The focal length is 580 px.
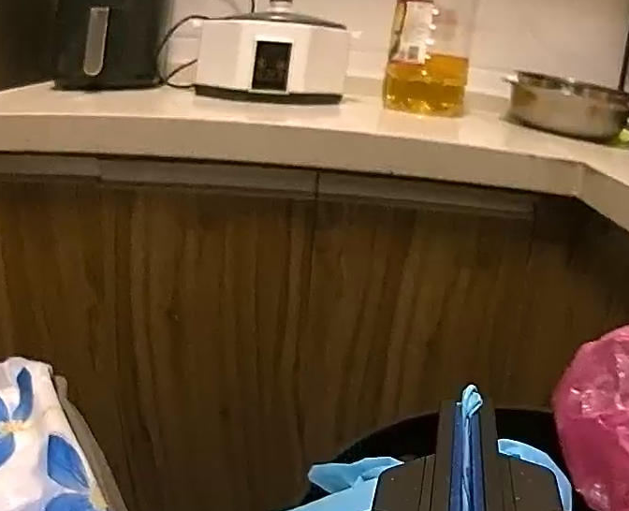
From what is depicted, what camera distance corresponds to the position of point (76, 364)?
815 millimetres

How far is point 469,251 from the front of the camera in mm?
747

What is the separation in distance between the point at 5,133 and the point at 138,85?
1.199 ft

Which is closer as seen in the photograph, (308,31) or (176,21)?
(308,31)

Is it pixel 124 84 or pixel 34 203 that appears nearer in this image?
pixel 34 203

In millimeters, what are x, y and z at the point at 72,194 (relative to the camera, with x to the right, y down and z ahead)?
(-335, -83, 728)

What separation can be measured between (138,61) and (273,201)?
0.481m

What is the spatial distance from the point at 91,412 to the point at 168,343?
0.659 feet

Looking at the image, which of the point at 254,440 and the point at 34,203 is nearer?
the point at 34,203

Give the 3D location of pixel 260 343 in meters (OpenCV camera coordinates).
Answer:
(-0.078, 0.122, 0.797)

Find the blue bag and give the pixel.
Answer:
(325, 505)

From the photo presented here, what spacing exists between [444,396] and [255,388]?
285 millimetres

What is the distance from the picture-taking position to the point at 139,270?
761 millimetres

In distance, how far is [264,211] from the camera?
73.4 centimetres

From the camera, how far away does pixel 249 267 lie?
758 millimetres

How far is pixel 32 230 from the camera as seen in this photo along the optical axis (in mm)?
744

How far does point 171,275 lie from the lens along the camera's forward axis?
0.764 m

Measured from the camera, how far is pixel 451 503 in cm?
8.5
